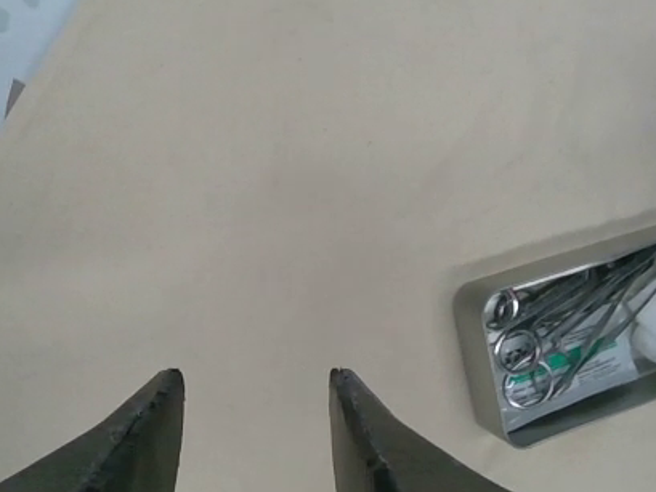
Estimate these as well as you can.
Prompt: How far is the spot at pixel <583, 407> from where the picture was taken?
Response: 363 mm

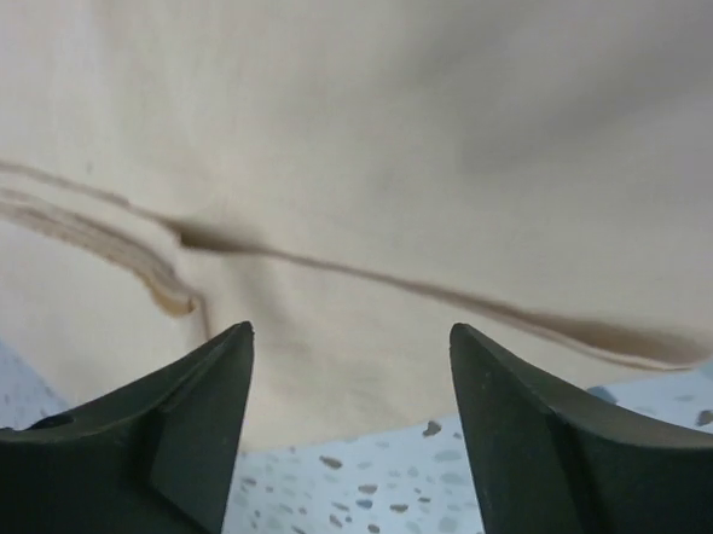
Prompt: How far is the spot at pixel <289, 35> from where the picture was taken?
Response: 194 mm

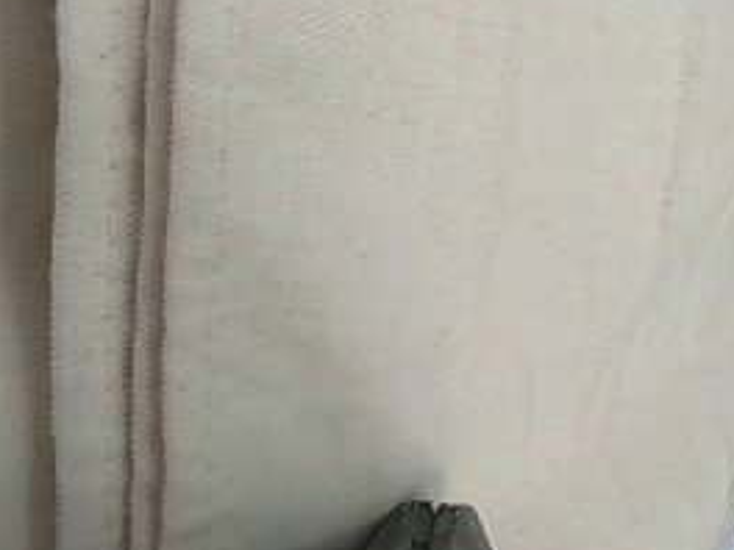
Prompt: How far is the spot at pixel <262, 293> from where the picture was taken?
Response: 118 mm

